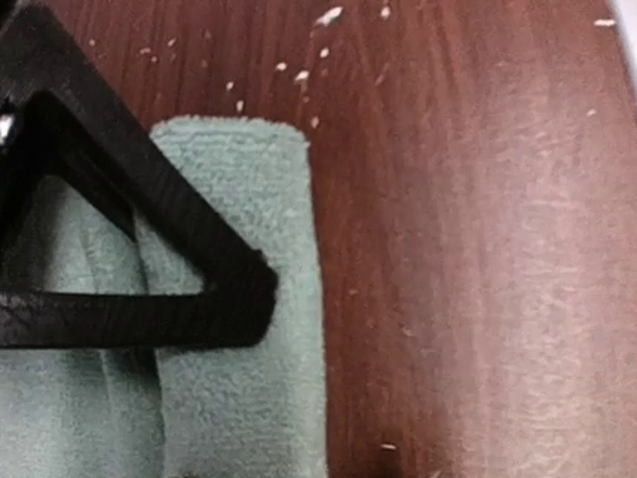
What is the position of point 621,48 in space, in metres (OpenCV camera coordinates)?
(0.092, -0.057, 0.125)

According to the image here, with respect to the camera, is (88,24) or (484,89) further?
(88,24)

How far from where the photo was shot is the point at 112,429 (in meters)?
0.11

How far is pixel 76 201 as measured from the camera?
0.12 m

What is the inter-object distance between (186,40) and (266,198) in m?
0.07

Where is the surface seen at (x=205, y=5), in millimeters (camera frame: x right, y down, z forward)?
(-36, -77, 149)

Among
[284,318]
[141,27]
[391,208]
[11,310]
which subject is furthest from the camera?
[141,27]

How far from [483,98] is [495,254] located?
43 mm

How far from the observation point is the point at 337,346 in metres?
0.12

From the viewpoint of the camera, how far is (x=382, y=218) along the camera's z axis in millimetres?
127

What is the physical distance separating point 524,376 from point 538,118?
2.69 inches

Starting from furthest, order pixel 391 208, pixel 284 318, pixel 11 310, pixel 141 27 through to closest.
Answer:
1. pixel 141 27
2. pixel 391 208
3. pixel 284 318
4. pixel 11 310

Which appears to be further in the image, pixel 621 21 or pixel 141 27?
pixel 141 27

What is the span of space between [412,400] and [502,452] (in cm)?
2.7

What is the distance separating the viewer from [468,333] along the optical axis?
0.388 ft

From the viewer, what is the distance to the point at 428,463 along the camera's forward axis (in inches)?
4.47

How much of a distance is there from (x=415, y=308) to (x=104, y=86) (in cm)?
8.6

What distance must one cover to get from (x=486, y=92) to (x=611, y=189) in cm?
4.3

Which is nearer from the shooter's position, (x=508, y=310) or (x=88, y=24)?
(x=508, y=310)

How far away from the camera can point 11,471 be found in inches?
4.23

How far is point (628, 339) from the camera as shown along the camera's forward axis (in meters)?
0.11

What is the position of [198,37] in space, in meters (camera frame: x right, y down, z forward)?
(-0.038, -0.064, 0.147)

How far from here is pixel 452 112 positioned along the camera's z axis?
12.9 centimetres
